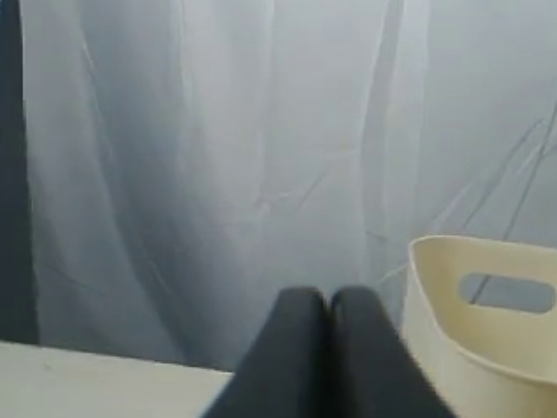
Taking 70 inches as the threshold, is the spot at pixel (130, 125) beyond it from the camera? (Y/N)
N.
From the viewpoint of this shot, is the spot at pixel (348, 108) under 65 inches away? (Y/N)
Y.
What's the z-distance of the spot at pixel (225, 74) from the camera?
About 32.6 inches.
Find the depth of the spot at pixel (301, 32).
About 31.5 inches.
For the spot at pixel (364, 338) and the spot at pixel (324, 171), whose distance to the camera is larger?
The spot at pixel (324, 171).
